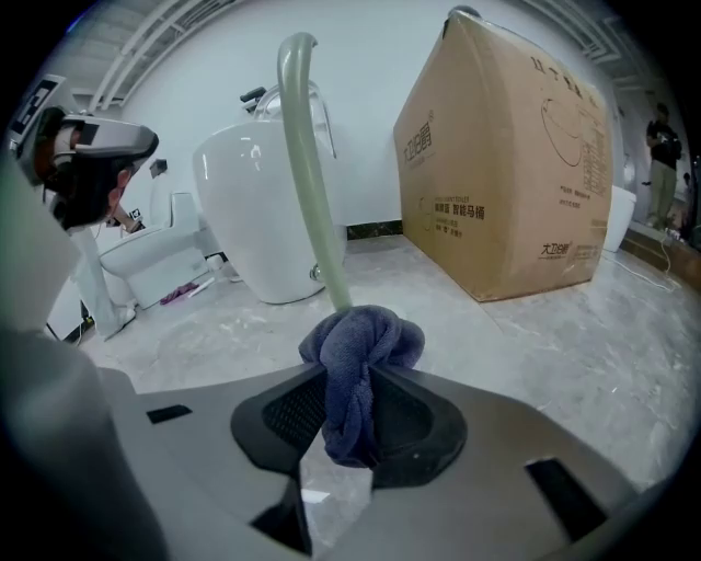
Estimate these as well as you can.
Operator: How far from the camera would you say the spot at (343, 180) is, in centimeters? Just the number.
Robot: 89.4
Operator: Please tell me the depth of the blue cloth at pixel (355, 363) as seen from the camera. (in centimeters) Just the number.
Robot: 9.7
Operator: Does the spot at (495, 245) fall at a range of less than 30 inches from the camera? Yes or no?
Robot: Yes
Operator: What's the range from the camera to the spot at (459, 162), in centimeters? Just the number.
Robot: 28.7
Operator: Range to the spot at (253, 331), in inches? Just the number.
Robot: 13.5
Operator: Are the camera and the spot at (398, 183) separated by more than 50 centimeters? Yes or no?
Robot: Yes
